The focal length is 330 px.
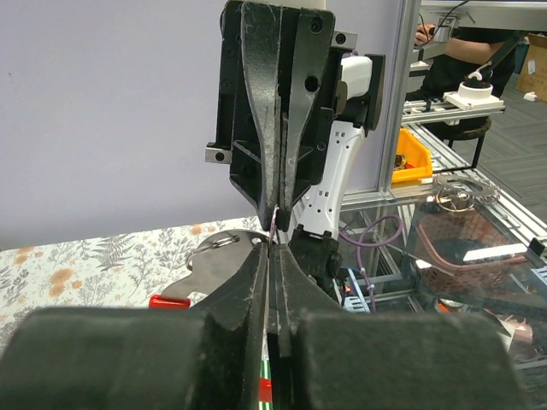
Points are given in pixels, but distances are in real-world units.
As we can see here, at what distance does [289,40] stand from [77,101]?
663mm

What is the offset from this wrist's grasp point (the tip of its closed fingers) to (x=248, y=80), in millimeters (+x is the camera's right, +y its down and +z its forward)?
(-10, -84, 19)

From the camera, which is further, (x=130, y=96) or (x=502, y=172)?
(x=502, y=172)

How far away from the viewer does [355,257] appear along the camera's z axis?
69.9 cm

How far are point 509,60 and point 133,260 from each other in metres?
1.568

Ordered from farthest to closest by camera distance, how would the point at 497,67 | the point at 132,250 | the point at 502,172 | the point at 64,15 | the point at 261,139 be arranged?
1. the point at 502,172
2. the point at 497,67
3. the point at 132,250
4. the point at 64,15
5. the point at 261,139

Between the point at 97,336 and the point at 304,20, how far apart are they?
18.4 cm

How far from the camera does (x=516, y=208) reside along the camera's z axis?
0.792 m

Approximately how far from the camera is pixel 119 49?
63.3cm

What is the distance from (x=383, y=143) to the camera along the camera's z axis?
807 mm

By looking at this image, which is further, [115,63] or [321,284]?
[115,63]

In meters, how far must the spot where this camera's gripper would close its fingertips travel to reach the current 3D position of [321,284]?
0.432

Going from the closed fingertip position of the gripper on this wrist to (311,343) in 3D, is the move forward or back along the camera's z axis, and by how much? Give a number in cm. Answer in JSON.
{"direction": "back", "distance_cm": 11.8}

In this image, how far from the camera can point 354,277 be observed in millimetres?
658

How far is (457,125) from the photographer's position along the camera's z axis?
1.413m

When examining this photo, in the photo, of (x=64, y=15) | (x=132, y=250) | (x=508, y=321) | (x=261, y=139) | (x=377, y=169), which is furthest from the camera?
(x=377, y=169)

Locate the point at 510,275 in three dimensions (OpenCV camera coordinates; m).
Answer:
(0.454, 0.128, 0.634)

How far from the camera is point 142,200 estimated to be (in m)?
0.829

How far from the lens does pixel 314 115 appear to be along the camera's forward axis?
0.665ft

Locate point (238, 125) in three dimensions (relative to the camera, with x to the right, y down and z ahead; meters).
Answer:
(-0.022, -0.049, 0.196)

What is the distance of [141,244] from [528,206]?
240.5cm

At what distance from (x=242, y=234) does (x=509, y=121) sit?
390.2 cm

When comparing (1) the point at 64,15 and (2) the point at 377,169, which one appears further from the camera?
(2) the point at 377,169

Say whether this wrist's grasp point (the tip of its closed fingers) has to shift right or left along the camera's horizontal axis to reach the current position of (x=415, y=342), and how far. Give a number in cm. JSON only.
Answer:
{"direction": "right", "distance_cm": 1.7}

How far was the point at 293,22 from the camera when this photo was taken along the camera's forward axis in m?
0.176

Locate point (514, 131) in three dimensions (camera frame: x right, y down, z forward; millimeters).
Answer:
(2210, -723, 3029)

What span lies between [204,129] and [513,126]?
134.40 inches
